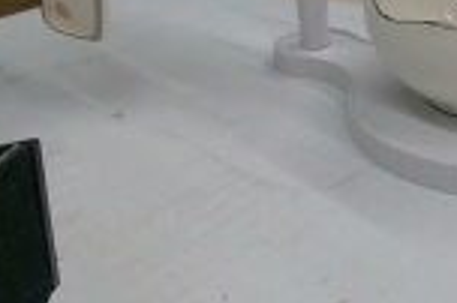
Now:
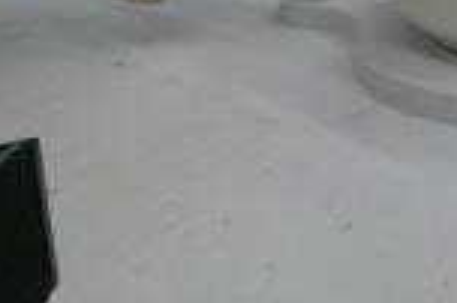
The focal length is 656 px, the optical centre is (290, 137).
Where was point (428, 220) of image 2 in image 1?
[419, 298]
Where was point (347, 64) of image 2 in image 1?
[341, 120]
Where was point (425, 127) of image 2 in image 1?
[417, 193]
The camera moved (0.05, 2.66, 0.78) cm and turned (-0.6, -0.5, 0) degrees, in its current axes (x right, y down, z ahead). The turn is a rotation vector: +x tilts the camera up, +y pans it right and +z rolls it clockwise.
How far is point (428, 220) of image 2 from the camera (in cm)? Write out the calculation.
Same point in image 1: (419, 298)
Lens distortion: small
With the camera's turn undone = (419, 298) rotated by (0.6, 0.5, 0) degrees = (425, 291)
Shift in y = 291 - 220 = 71 px
Pixels from centre = 291 - 137 = 154 px
Depth = (focal length * move down - pixels from centre * move ahead) / shift = (656 * 2.66 - 154 * 0.78) / 71 = (1744.96 - 120.12) / 71 = 1624.84 / 71 = 22.9 cm
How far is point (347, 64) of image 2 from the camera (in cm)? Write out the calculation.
Same point in image 1: (341, 120)
Lens distortion: small
With the camera's turn undone = (341, 120) rotated by (0.6, 0.5, 0) degrees = (347, 113)
Shift in y = 113 - 64 = 49 px
Pixels from centre = 113 - 137 = -24 px
Depth = (focal length * move down - pixels from centre * move ahead) / shift = (656 * 2.66 - (-24) * 0.78) / 49 = (1744.96 - (-18.72)) / 49 = 1763.68 / 49 = 36.0 cm
